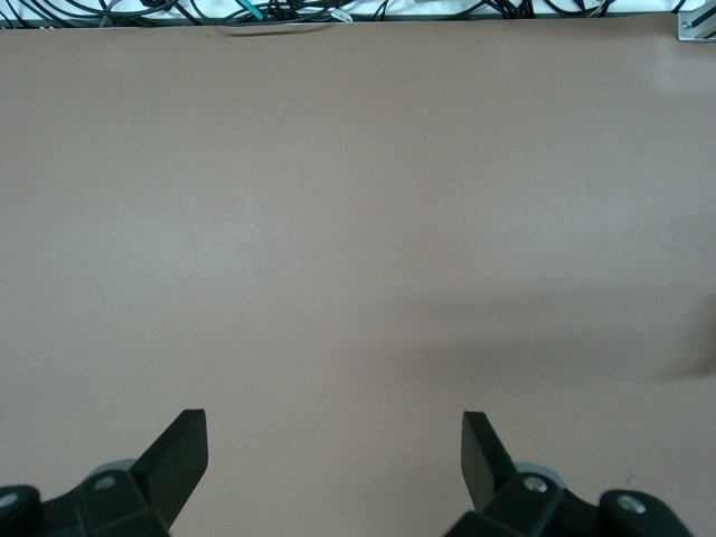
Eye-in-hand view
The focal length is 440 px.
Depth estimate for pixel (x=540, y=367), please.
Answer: 63.3 cm
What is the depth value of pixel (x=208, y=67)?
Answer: 61.3 cm
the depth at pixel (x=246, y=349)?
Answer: 61.8 cm
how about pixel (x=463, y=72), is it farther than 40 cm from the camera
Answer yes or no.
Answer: yes
